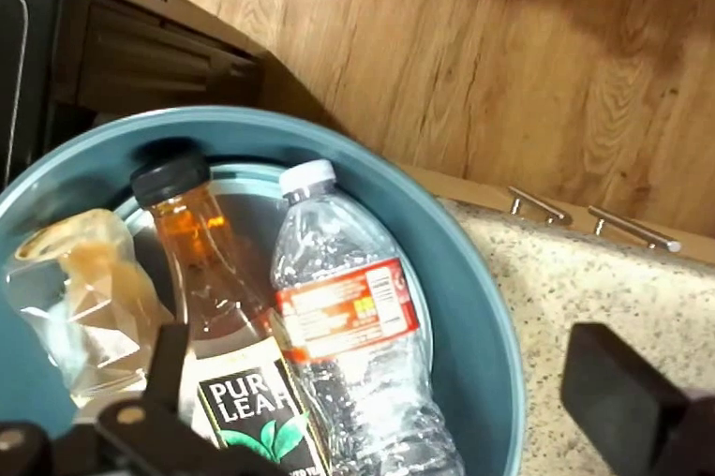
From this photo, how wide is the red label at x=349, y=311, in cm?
Approx. 3.5 centimetres

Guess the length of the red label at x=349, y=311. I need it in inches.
Approx. 2.3 inches

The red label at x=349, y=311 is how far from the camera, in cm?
Approx. 31.6 centimetres

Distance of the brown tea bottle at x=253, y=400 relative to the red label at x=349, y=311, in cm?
Approx. 8.0 centimetres

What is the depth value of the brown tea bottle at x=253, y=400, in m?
Approx. 0.361 metres

